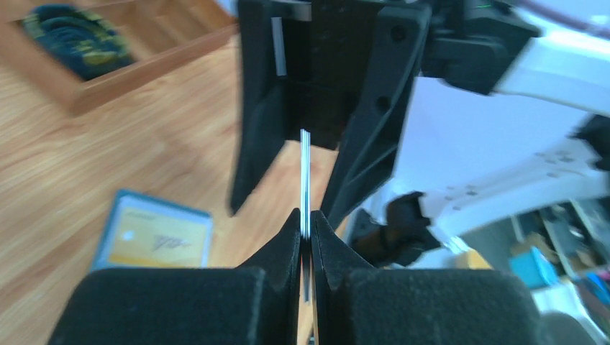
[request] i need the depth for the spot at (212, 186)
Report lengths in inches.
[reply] 16.1 in
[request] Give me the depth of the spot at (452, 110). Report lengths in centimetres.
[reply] 66.6 cm
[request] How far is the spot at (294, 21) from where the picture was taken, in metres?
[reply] 0.176 m
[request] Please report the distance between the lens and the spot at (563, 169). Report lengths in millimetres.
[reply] 342 mm
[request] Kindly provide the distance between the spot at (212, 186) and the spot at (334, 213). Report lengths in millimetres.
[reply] 284 mm
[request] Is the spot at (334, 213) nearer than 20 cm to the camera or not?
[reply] Yes
